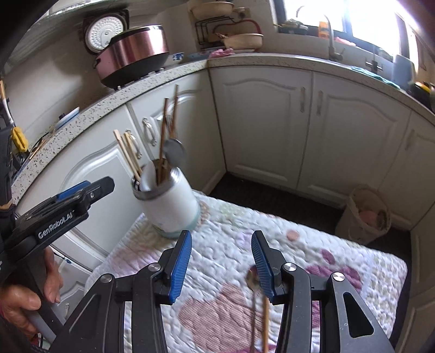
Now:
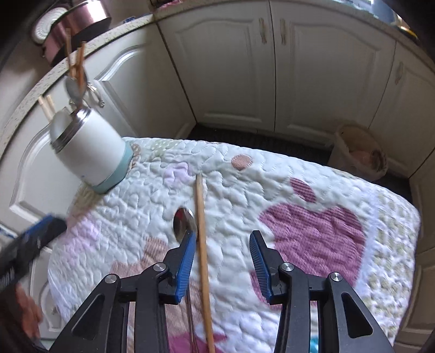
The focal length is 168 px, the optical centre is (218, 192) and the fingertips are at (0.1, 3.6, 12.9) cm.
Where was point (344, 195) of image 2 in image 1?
[352, 259]
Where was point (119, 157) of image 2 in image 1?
[194, 214]
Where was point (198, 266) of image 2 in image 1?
[262, 303]
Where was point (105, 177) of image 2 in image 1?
[179, 228]
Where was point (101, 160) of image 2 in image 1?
[181, 215]
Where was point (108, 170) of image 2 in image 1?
[184, 223]
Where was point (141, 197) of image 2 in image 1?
[216, 251]
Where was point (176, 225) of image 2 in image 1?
[248, 276]
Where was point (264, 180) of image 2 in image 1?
[306, 249]
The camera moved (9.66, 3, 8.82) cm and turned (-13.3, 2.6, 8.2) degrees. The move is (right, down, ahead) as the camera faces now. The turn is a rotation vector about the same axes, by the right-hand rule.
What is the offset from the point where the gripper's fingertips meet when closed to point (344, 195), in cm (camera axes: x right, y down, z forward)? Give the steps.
Same point in image 1: (352, 259)
Lens distortion: too large to triangulate
Estimated depth ~ 15.1 cm
Right of the camera ~ 14.2 cm
Down from the camera ~ 0.3 cm
From the fingertips = (right, down, depth) - fingertips = (14.2, 0.3, 15.1) - (0.1, 3.6, 12.9) = (14.1, -3.3, 2.2) cm
If I closed now, would that point be between the fingertips? no
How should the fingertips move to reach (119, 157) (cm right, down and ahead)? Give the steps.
Same point in image 1: (194, 214)
Lens distortion: too large to triangulate
Estimated depth ~ 22.6 cm
Right of the camera ~ -15.6 cm
Down from the camera ~ -5.6 cm
From the fingertips = (right, down, depth) - fingertips = (-15.6, -5.6, 22.6) - (0.1, 3.6, 12.9) = (-15.7, -9.2, 9.7) cm
If I closed now, would that point be between the fingertips? no
